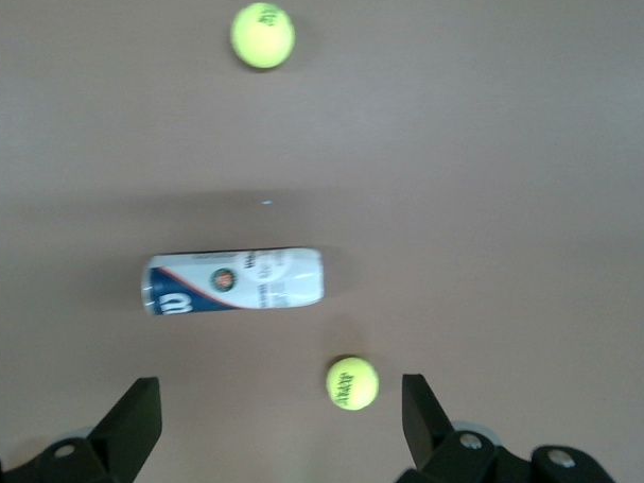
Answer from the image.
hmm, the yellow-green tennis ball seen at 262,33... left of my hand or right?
Left
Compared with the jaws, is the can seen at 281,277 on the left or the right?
Left
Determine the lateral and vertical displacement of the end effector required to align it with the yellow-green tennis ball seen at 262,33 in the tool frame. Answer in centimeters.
Left: 3.7 centimeters and up: 24.3 centimeters
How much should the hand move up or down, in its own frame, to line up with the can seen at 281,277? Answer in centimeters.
Down: 3.4 centimeters
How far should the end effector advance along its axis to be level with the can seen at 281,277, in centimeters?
33.1 centimeters
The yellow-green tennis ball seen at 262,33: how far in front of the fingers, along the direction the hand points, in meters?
0.317 meters
